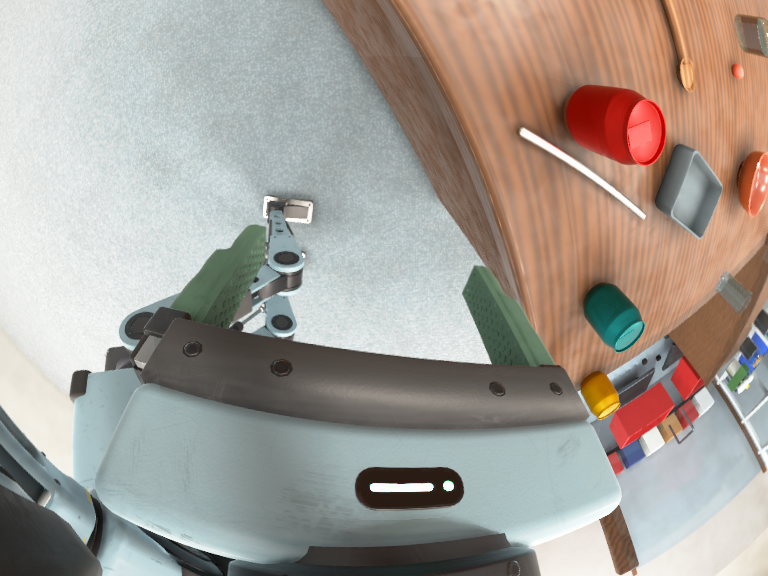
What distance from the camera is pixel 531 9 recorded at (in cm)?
11.8

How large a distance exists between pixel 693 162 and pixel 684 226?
0.250ft

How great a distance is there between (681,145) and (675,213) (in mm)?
85

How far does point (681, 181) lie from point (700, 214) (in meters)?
0.11

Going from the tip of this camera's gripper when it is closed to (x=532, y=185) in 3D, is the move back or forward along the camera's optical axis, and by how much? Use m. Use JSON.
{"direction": "forward", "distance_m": 0.046}

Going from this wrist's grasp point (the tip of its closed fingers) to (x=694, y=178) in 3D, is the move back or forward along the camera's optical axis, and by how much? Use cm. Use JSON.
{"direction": "forward", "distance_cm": 3.2}

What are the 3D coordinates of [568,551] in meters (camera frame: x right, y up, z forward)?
(2.027, -2.895, 1.848)

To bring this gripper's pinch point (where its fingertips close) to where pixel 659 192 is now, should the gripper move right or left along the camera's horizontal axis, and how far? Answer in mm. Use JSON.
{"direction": "right", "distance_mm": 285}

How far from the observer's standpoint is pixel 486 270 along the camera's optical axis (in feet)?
0.50

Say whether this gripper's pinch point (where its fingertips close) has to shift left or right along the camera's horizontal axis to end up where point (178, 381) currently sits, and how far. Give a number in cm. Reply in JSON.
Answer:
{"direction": "left", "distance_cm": 3.4}

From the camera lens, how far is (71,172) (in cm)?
78.4

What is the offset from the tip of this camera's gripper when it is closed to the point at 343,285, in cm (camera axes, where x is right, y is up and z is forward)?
(-17.5, -0.3, 116.9)

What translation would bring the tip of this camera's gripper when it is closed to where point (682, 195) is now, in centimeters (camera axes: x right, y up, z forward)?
(34.2, 9.0, 4.5)

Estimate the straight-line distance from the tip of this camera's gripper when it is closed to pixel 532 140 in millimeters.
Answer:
143

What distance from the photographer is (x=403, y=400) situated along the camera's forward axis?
0.06m

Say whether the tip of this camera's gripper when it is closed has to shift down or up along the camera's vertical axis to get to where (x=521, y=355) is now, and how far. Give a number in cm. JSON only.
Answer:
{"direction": "down", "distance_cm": 4.0}

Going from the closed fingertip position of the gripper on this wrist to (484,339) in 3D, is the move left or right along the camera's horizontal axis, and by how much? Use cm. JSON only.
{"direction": "right", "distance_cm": 5.4}

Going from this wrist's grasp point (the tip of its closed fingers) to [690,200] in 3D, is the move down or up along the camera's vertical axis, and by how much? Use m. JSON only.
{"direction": "up", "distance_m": 0.089}

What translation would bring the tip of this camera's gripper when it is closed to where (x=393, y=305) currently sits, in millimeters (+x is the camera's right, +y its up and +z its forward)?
(52, -98, 1259)

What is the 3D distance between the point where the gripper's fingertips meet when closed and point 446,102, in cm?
12.6
